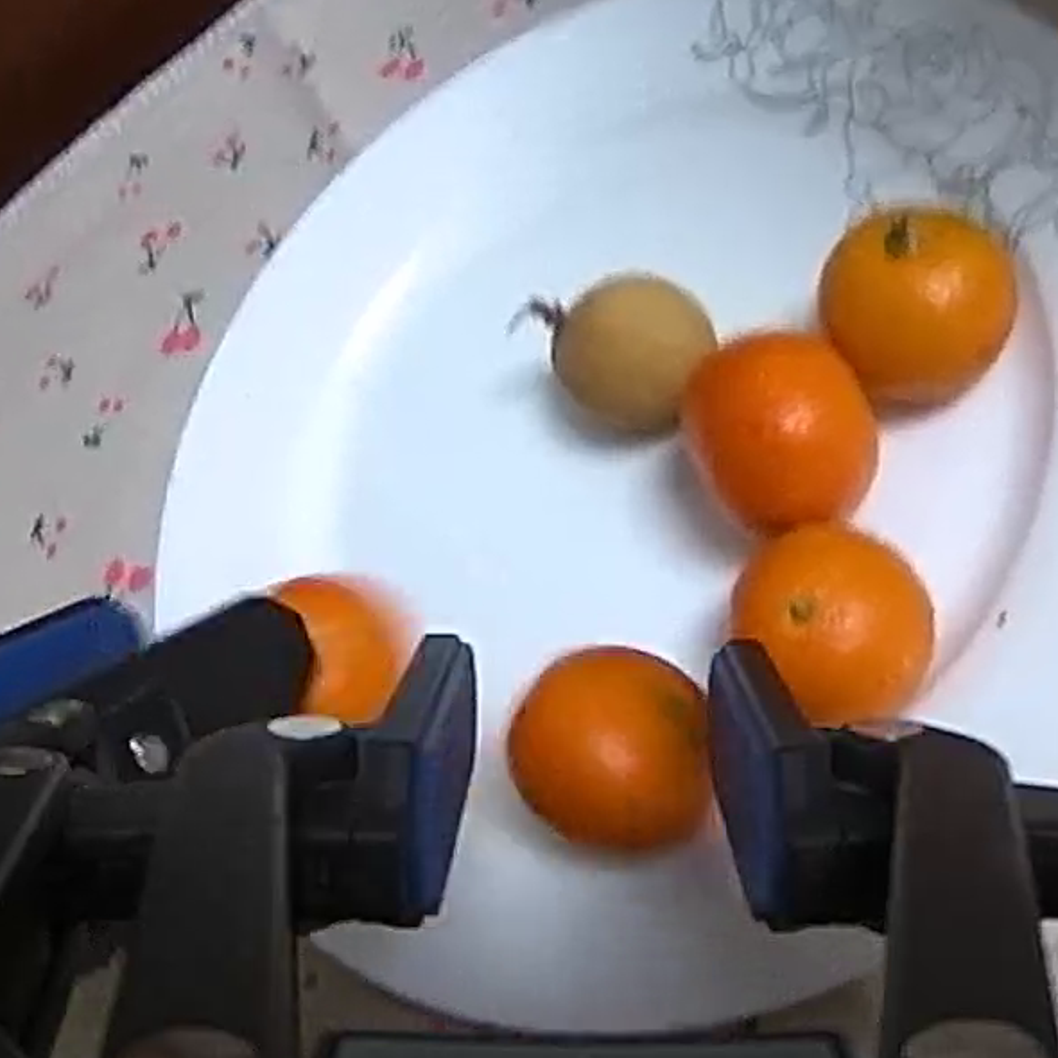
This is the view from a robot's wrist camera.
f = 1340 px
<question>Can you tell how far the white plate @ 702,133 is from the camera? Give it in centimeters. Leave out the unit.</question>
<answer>26.2</answer>
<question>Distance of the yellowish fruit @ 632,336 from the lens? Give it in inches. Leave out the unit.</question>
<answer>8.6</answer>
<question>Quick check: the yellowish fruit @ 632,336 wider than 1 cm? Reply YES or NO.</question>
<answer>YES</answer>
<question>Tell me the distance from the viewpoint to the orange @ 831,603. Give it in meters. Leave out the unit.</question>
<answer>0.175</answer>
